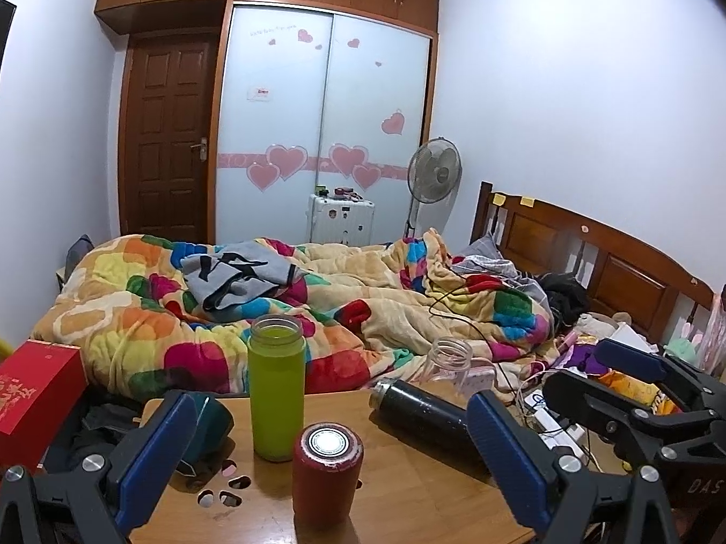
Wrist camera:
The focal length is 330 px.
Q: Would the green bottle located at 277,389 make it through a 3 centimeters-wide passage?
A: no
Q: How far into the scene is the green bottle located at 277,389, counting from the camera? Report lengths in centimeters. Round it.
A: approximately 33 centimeters
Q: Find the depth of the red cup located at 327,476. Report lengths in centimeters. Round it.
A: approximately 24 centimeters
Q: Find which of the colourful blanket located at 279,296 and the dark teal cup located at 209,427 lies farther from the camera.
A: the colourful blanket
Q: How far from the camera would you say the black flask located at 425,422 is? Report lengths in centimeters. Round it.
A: approximately 41 centimeters
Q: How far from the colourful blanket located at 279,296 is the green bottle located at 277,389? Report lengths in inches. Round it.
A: approximately 24 inches
